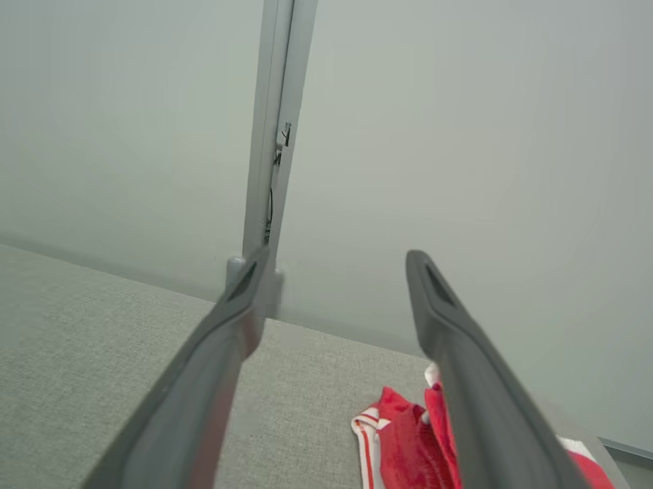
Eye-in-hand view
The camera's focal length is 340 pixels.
Q1. Let me know the depth of the point at (100, 64). Use inches. Just the number.
A1. 20.0

Q2. Is it the point at (471, 421) or the point at (643, 55) that's farther from the camera?
A2. point at (643, 55)

Q3. What depth does the camera see the point at (254, 104) at (inches)? Just the number.
A3. 19.7

